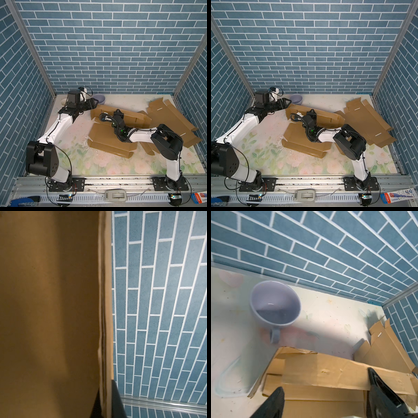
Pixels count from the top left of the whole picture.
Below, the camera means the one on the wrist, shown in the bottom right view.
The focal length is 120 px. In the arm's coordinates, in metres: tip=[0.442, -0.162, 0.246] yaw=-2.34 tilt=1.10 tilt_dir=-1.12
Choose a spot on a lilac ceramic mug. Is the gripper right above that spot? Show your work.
Lilac ceramic mug: pixel (275, 305)
Going straight down, the gripper lands at: (266, 396)
Gap right in the image: about -0.028 m (measured parallel to the ground, though from here the point appears right of the landing spot)
Gap up in the image: about 0.218 m
Image right, in the arm's axes = (cos(yaw), sin(yaw)) = (cos(-2.34), sin(-2.34)) = (-0.696, -0.718)
Image up, in the arm's axes = (-sin(yaw), cos(yaw)) = (0.718, -0.696)
Move = gap right * image right + gap up * image up = -0.028 * (-0.696, -0.718) + 0.218 * (0.718, -0.696) = (0.176, -0.132) m
New position = tip + move = (0.442, -0.162) + (0.176, -0.132) = (0.618, -0.294) m
Distance to move = sqrt(0.176^2 + (-0.132)^2) = 0.220 m
Lined up (within 0.02 m)? 0.220 >= 0.02, so no
